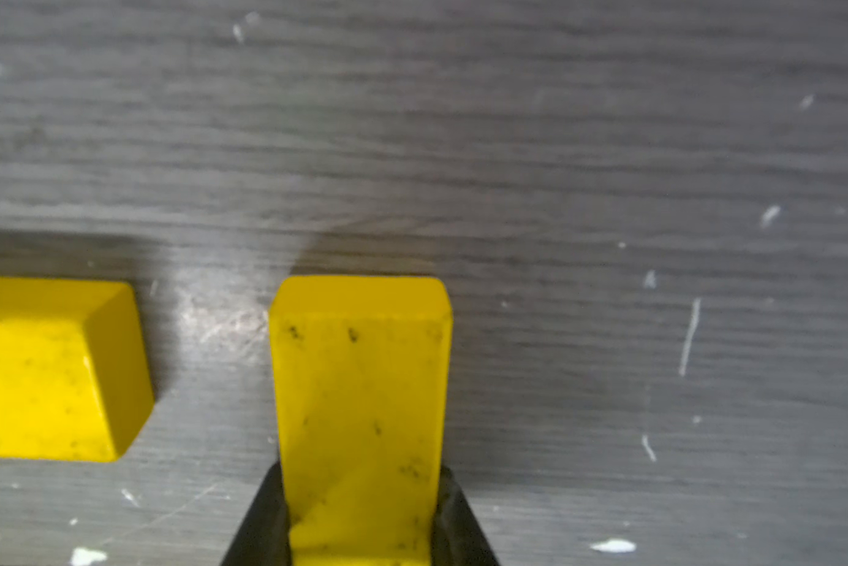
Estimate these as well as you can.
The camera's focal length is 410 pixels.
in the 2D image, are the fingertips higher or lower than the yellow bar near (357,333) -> Lower.
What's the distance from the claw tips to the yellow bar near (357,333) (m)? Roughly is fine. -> Approximately 0.05m.
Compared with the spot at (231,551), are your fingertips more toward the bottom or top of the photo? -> Top.
